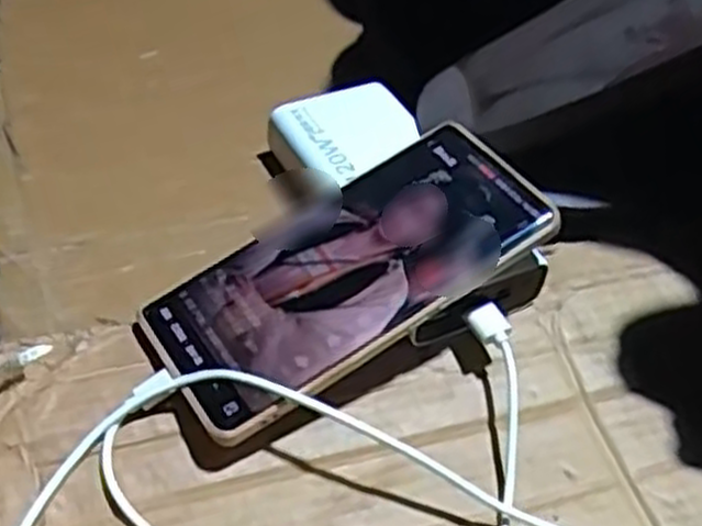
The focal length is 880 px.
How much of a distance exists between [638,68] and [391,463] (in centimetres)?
19.2

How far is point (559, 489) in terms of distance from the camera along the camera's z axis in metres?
0.35

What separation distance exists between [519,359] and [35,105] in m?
0.29

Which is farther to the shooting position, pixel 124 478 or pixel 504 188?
pixel 504 188

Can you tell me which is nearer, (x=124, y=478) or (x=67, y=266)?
(x=124, y=478)

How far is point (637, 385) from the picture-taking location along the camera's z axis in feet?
1.26

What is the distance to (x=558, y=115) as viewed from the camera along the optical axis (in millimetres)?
388

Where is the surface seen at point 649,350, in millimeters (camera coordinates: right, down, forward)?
(132, 39, 393)

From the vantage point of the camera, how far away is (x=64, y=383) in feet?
1.12

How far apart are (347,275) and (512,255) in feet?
0.22

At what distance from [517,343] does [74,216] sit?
0.21 metres

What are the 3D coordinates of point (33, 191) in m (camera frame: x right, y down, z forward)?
(-0.155, -0.035, 0.425)

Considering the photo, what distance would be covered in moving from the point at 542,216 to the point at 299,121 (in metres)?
0.13

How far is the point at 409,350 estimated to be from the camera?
1.219 ft

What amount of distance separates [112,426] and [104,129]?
0.19 meters

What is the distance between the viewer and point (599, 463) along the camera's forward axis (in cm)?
35.8

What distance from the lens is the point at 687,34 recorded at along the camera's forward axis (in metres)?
0.37

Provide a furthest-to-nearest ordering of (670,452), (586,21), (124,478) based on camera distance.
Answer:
(586,21)
(670,452)
(124,478)

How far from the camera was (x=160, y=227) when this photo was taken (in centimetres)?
40.9

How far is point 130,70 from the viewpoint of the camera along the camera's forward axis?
1.627 ft

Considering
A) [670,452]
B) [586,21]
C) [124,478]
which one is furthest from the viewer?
[586,21]

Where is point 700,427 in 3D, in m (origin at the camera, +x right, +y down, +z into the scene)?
(0.146, 0.069, 0.371)

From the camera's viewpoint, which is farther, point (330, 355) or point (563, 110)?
point (563, 110)
